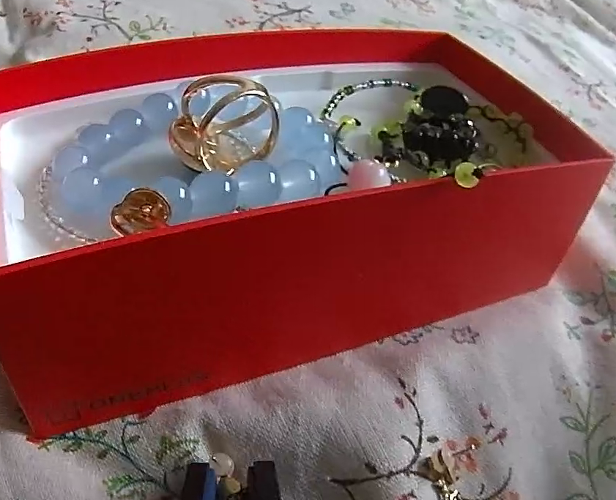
Which is more close to camera, the surface at (83, 17) or the surface at (67, 429)?
=> the surface at (67, 429)
How distant is the surface at (250, 194) from the surface at (67, 429)?
=> 74mm
Does the surface at (31, 392) sit beyond the 80mm mark from the camera? (yes/no)
=> yes
